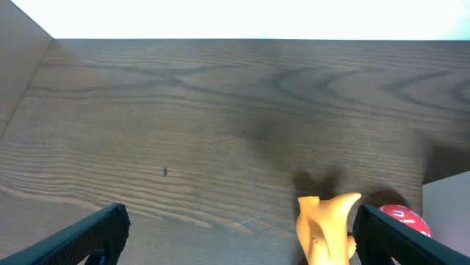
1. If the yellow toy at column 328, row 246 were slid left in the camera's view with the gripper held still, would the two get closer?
Yes.
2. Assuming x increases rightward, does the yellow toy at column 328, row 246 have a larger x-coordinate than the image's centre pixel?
Yes.
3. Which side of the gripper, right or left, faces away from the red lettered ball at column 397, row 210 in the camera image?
Left.
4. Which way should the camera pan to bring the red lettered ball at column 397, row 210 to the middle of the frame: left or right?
Right.
